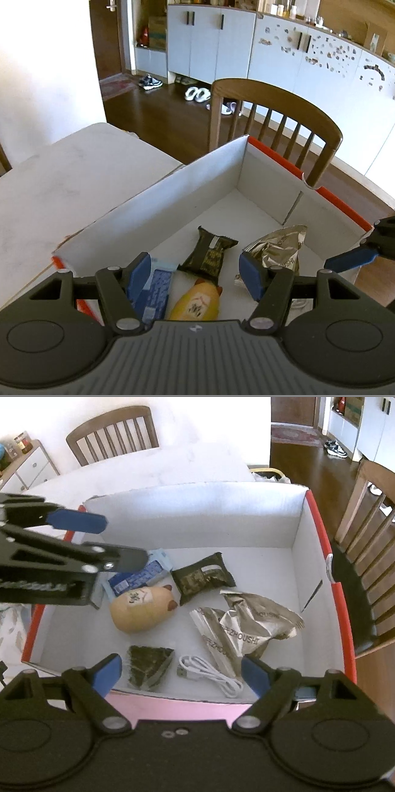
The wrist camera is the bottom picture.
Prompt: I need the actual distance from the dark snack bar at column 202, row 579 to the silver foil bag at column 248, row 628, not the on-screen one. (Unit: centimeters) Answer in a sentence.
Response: The segment joining the dark snack bar at column 202, row 579 and the silver foil bag at column 248, row 628 has a length of 8.1 centimeters.

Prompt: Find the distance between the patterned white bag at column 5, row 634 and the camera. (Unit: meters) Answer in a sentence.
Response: The distance from the camera to the patterned white bag at column 5, row 634 is 0.301 meters.

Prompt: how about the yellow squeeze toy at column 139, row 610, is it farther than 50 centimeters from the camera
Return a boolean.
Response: false

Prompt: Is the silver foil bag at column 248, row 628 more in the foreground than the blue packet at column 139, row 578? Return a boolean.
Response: true

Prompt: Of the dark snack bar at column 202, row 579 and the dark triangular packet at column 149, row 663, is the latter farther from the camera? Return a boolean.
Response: false

